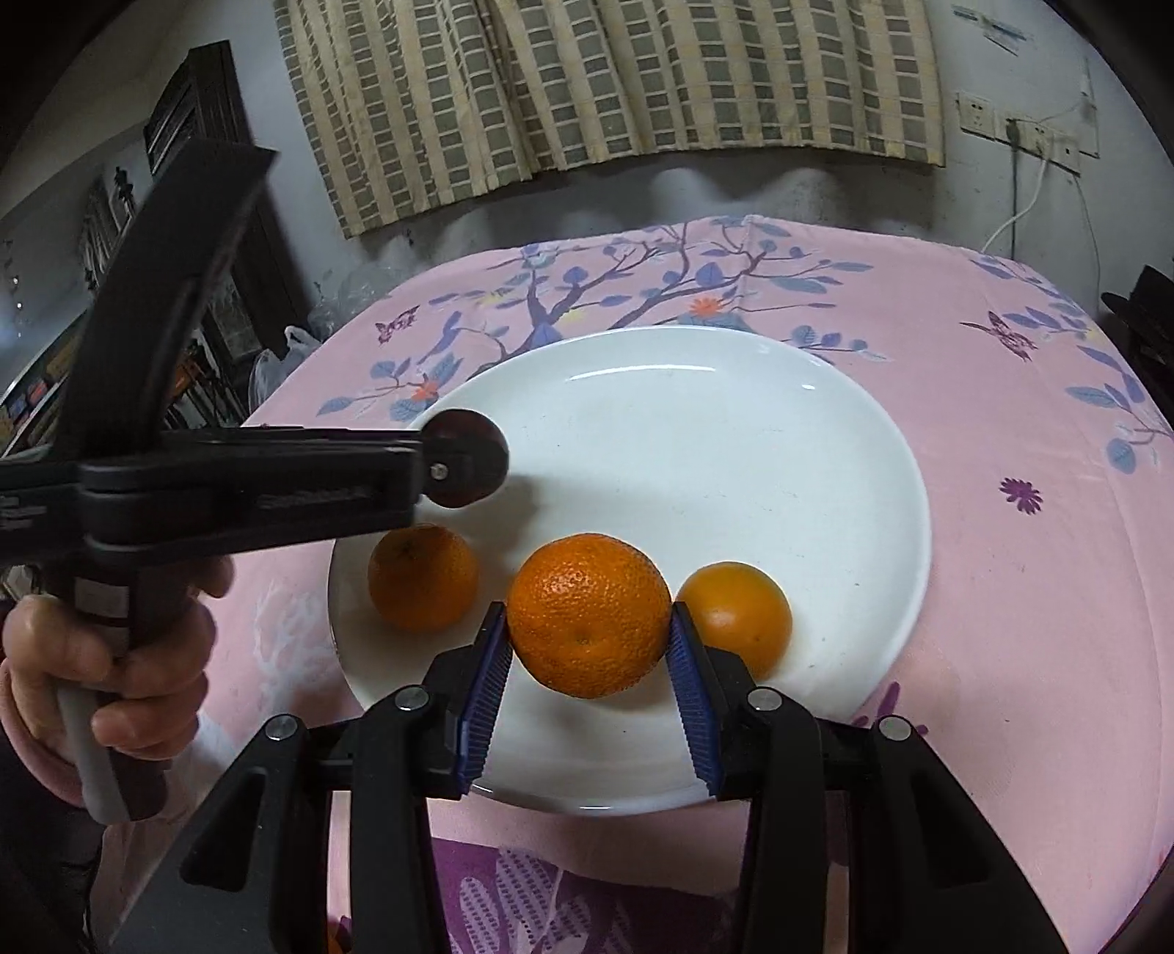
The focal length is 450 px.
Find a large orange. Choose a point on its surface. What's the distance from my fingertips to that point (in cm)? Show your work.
Where the fingertips would meet: at (593, 624), depth ≈ 12.9 cm
Large orange: at (588, 604), depth ≈ 10.4 cm
Ahead = object depth − fingertip depth = 10.4 − 12.9 = -2.5 cm
Right of the fingertips ≈ -0.1 cm
Down from the fingertips ≈ -1.2 cm
Total distance = √(ahead² + right² + down²) = √((-2.5)² + (-0.1)² + (-1.2)²) = 2.8 cm
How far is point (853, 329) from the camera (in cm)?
27.0
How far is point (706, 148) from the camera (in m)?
0.615
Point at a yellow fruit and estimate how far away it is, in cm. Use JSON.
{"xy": [739, 610], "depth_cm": 12.0}
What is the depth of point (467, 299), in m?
0.450
